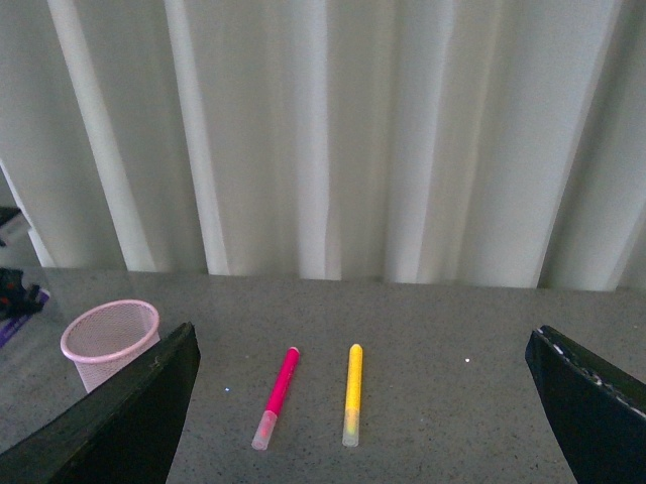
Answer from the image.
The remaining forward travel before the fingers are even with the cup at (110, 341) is 0.241 m.
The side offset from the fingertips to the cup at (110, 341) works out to 0.235 m to the left.
